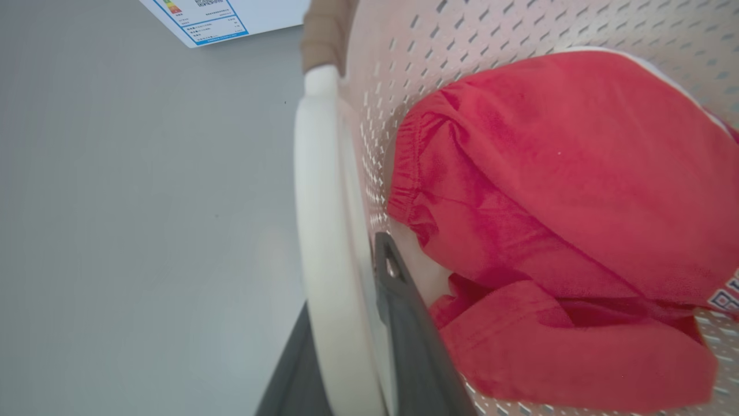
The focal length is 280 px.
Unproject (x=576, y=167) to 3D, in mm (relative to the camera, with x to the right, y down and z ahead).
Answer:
(140, -35, 188)

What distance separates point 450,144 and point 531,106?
57mm

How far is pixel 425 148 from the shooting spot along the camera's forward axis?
20.8 centimetres

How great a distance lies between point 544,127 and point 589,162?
3.7 centimetres

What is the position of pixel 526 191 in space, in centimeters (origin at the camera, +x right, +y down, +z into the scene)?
(10.7, -1.9, 19.2)

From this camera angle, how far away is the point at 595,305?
0.620 ft

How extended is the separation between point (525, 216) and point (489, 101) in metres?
0.082

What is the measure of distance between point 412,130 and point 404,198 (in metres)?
0.047

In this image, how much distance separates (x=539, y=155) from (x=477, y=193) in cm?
4.8

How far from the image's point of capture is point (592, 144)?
0.184 m

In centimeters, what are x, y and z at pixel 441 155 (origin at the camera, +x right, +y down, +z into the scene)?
(5.3, -4.6, 20.5)

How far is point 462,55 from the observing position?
17.9 cm

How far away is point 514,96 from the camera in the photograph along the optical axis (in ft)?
0.625

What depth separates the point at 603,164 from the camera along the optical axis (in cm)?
18.3

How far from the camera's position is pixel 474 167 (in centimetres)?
20.4

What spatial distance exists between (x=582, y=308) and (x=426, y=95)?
181mm

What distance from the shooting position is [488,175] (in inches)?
7.73

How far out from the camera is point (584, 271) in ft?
0.622
